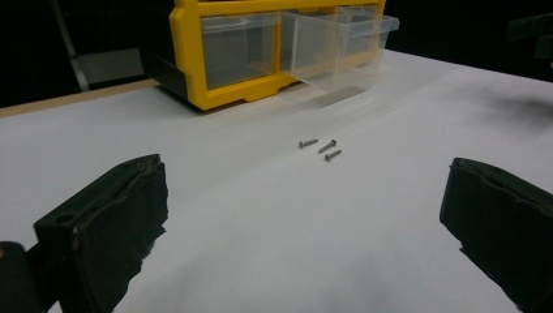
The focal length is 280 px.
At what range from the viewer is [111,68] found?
1.484 metres

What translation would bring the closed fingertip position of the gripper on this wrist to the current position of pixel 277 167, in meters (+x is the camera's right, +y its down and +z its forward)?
(-0.009, 0.002, 0.143)

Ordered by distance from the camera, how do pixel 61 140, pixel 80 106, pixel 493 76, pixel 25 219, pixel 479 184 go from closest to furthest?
pixel 479 184, pixel 25 219, pixel 61 140, pixel 80 106, pixel 493 76

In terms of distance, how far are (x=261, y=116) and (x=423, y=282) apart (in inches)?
9.45

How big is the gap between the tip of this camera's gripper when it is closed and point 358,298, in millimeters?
92

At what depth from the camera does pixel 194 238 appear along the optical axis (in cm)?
18.7

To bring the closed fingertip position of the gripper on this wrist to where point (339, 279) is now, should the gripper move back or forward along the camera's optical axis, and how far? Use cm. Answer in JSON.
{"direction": "forward", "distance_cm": 5.3}

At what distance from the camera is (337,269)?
0.567 ft

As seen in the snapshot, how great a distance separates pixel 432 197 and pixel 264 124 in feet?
0.608

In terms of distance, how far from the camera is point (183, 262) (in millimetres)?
171

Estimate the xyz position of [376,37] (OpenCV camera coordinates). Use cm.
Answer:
(12.8, -15.3, 36.1)

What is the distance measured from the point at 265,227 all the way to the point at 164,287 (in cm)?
7.2

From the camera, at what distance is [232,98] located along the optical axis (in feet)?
1.167

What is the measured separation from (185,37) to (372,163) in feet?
0.734

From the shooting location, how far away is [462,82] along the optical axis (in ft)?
1.559

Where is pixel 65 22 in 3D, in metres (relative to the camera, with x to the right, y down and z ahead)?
(-0.953, -0.607, 1.269)

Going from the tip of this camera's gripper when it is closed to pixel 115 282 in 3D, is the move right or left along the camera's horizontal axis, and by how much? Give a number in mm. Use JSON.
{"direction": "left", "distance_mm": 47}

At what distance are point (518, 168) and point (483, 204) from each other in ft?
0.857

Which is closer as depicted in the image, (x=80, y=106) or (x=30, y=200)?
(x=30, y=200)

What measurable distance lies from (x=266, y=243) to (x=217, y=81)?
0.743ft

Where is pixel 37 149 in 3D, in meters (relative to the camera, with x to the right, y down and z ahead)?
(-0.223, -0.007, 0.261)

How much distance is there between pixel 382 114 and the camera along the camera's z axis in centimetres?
36.3

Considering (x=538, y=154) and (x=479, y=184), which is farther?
(x=538, y=154)

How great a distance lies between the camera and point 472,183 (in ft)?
0.258

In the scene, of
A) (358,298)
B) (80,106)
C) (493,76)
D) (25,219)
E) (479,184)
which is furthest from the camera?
(493,76)

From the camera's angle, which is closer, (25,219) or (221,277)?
(221,277)

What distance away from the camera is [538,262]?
0.064 meters
